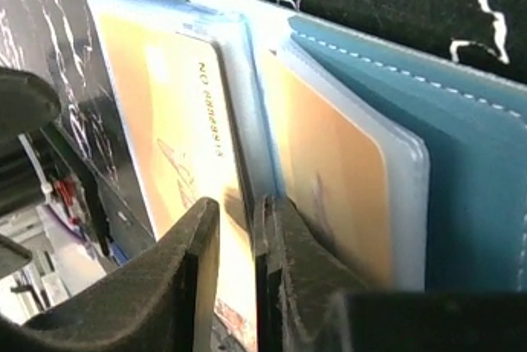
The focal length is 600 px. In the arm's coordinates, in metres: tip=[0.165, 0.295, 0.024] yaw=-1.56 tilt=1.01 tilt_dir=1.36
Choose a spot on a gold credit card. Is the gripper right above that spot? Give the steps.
Gold credit card: pixel (335, 175)
Going straight down, the gripper lands at: (237, 206)
Offset right in the image ≈ 0.029 m
Offset up in the image ≈ 0.033 m
Image right, in the arm's axes = (cos(yaw), sin(yaw)) = (cos(-1.56), sin(-1.56)) = (0.011, -1.000)
Image up, in the arm's axes = (-sin(yaw), cos(yaw)) = (1.000, 0.011)
Move = offset right × image right + offset up × image up = 0.029 × (0.011, -1.000) + 0.033 × (1.000, 0.011) = (0.033, -0.029) m
New position = tip + move = (0.165, 0.295) + (0.033, -0.029) = (0.198, 0.266) m
Distance to move = √(0.033² + (-0.029)²) = 0.044 m
Lined up (within 0.02 m)? 0.044 ≥ 0.02, so no
